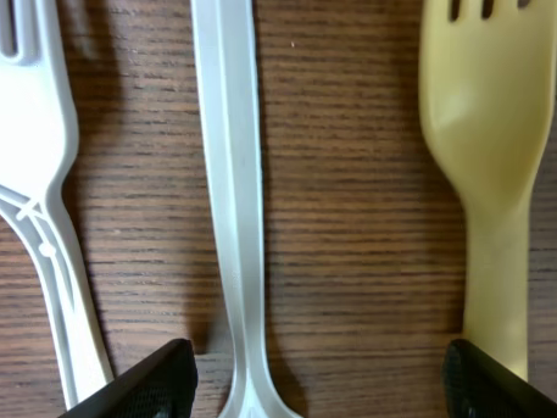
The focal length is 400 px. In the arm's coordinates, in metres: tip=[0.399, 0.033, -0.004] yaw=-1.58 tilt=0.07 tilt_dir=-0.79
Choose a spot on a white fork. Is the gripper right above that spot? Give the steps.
White fork: pixel (4, 113)
Spot straight below the gripper: (318, 335)
Gap right in the image ≈ -0.054 m
Gap up in the image ≈ 0.059 m
Image right, in the arm's axes = (cos(yaw), sin(yaw)) = (cos(-1.58), sin(-1.58)) = (-0.009, -1.000)
Image up, in the arm's axes = (-sin(yaw), cos(yaw)) = (1.000, -0.009)
Move = gap right × image right + gap up × image up = -0.054 × (-0.009, -1.000) + 0.059 × (1.000, -0.009) = (0.059, 0.053) m
New position = tip + move = (0.399, 0.033) + (0.059, 0.053) = (0.458, 0.086) m
Distance to move = √(0.059² + 0.053²) = 0.079 m
Lined up (within 0.02 m)? 0.079 ≥ 0.02, so no
